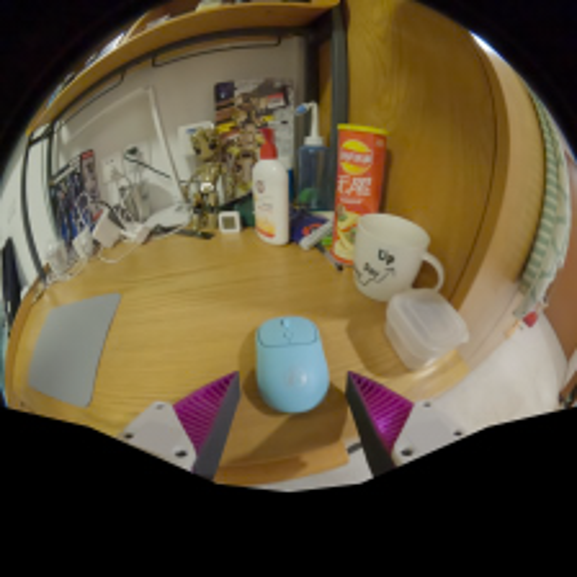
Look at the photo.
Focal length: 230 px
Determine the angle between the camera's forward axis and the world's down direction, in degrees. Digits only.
50

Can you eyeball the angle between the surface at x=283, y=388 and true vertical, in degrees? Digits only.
77

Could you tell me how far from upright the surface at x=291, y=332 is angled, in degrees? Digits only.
81

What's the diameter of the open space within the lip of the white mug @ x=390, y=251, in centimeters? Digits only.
8.6

